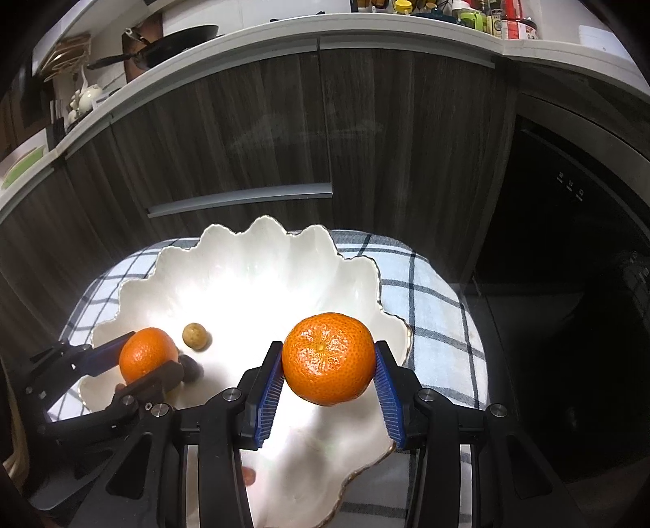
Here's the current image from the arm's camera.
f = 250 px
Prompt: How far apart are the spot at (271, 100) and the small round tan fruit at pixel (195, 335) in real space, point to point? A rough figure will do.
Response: Close to 0.46 meters.

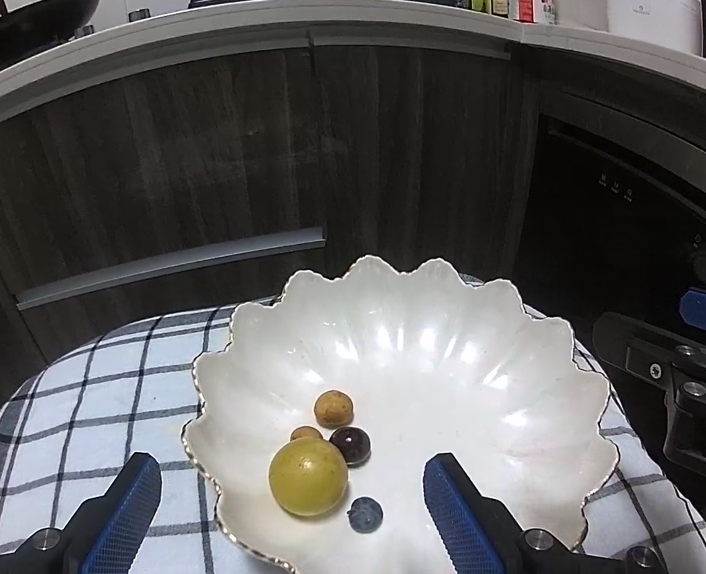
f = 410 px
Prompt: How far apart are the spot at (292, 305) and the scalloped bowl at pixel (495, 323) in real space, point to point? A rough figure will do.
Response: Close to 0.17 meters.

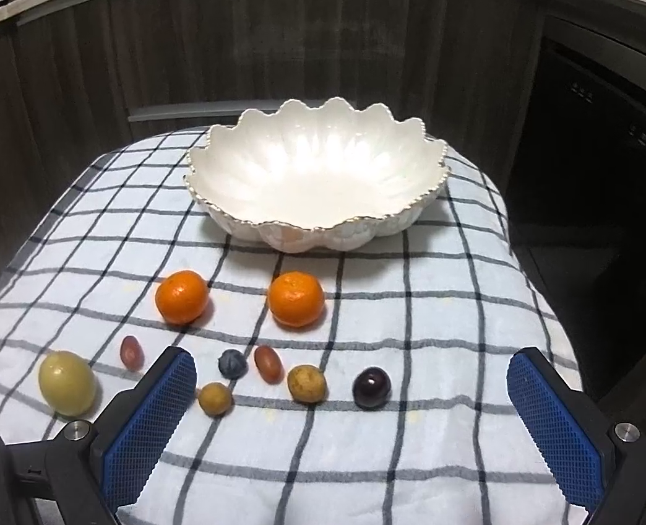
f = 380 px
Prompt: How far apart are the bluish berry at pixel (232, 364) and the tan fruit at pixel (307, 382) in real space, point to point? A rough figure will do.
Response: Close to 0.06 meters.

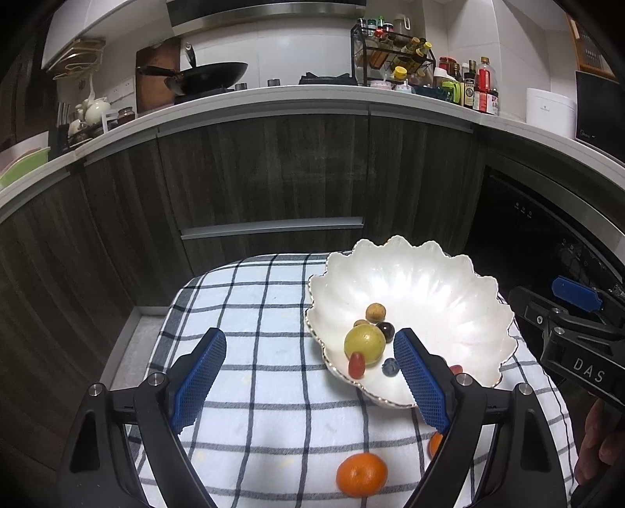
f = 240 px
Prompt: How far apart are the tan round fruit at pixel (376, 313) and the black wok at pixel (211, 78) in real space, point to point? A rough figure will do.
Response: Close to 0.86 meters.

